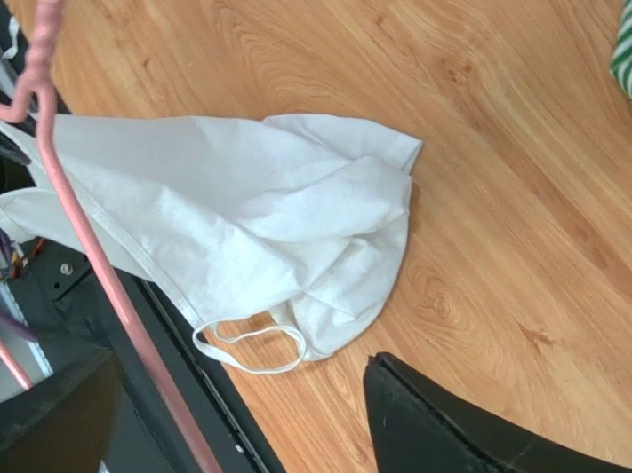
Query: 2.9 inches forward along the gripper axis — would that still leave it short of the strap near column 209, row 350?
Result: Yes.
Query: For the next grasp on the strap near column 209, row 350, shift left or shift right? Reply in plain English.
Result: I'd say left.
